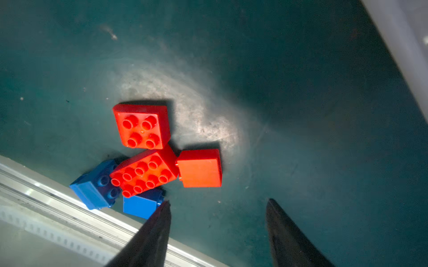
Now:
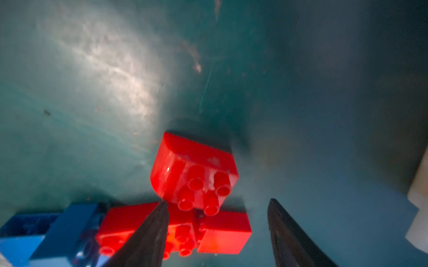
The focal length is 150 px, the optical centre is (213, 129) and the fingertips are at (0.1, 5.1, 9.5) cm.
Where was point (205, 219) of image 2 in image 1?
[178, 157]
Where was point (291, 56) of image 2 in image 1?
out of view
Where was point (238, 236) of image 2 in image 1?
[208, 165]
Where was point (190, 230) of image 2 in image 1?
[159, 159]
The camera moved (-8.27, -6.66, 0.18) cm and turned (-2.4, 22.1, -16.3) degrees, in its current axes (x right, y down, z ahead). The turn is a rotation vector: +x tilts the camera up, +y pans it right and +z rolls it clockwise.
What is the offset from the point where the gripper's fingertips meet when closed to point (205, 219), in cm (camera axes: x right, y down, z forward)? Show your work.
Same point in image 1: (178, 157)
Lens distortion: small
With the camera's turn undone = (178, 157) rotated by (2.4, -22.1, 16.3) degrees = (101, 133)
Shift in x = 101 - 205 = -104 px
Pixels from centre = 101 - 213 = -112 px
Depth = (focal length × move right - pixels from centre × move ahead) / shift = (150 × (-8.27) - (-112) × 0.18) / (-104) = (-1240.5 - (-20.16)) / (-104) = -1220.34 / (-104) = 11.7 cm
Right of the camera ≈ -0.6 cm
Down from the camera ≈ 6.6 cm
Offset = (right, down, depth) - fingertips = (-0.6, 6.6, 11.7) - (0.1, 5.1, 9.5) = (-0.7, 1.5, 2.2) cm
Between the fingers? no
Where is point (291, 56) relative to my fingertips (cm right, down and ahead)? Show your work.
Same point in image 1: out of view, so can't triangulate
Depth by eye ≈ 8.1 cm
Right of the camera ≈ 4.2 cm
Down from the camera ≈ -3.7 cm
Offset = (right, down, depth) - fingertips = (4.2, -3.7, 8.1) - (0.1, 5.1, 9.5) = (4.1, -8.8, -1.4) cm
Between the fingers? no
